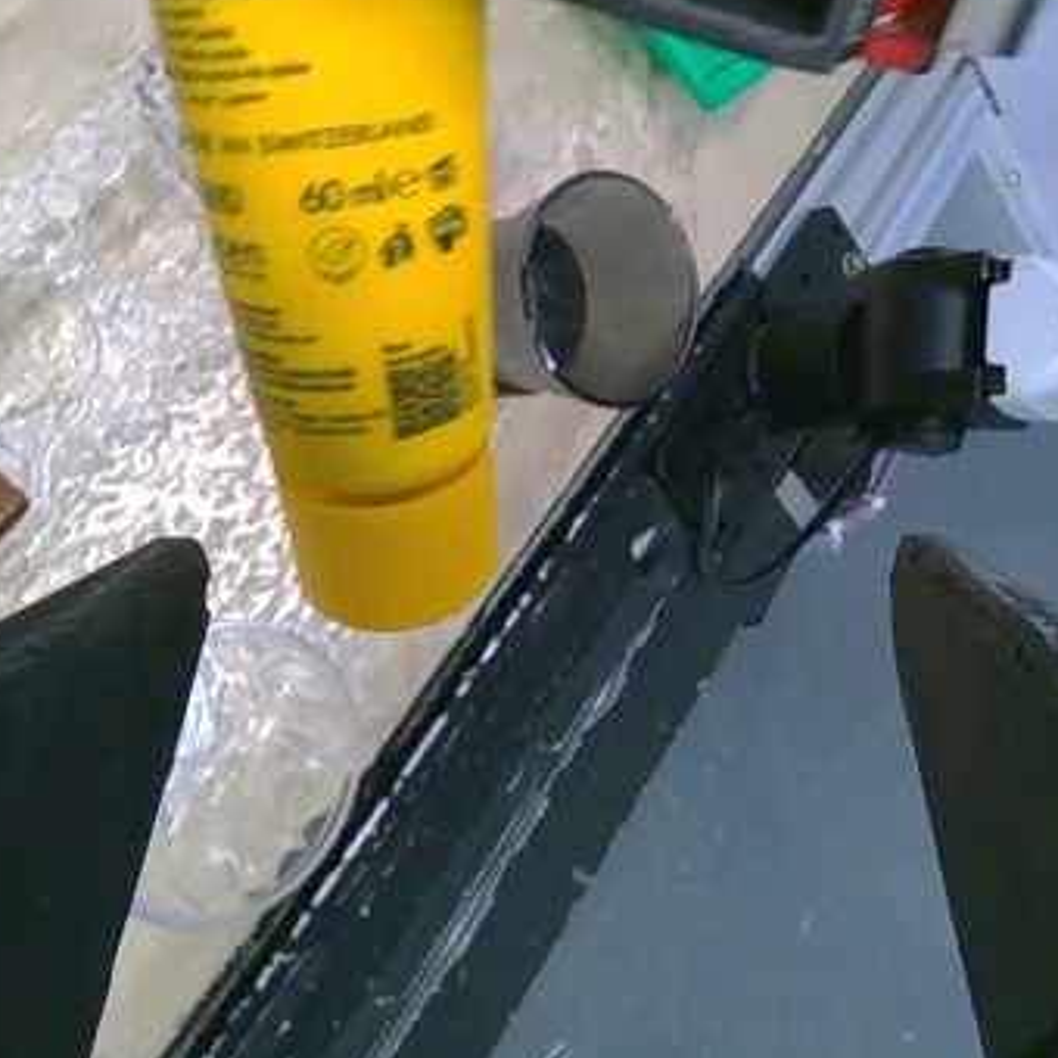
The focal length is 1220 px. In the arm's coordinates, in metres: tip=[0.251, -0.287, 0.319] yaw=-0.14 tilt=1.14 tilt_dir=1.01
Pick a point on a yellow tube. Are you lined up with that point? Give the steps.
Yellow tube: at (325, 54)
Going straight down, the gripper lands at: (473, 560)
Offset right in the image ≈ -0.038 m
Offset up in the image ≈ 0.052 m
Image right, in the arm's axes = (cos(yaw), sin(yaw)) = (cos(-0.14), sin(-0.14)) = (0.990, -0.140)
Image up, in the arm's axes = (-sin(yaw), cos(yaw)) = (0.140, 0.990)
Move = offset right · image right + offset up · image up = -0.038 · (0.990, -0.140) + 0.052 · (0.140, 0.990) = (-0.030, 0.057) m
Goal = tip + move = (0.251, -0.287) + (-0.030, 0.057) = (0.221, -0.230) m
Length of the move = √((-0.030)² + 0.057²) = 0.064 m
Lined up (within 0.02 m)? 0.064 ≥ 0.02, so no
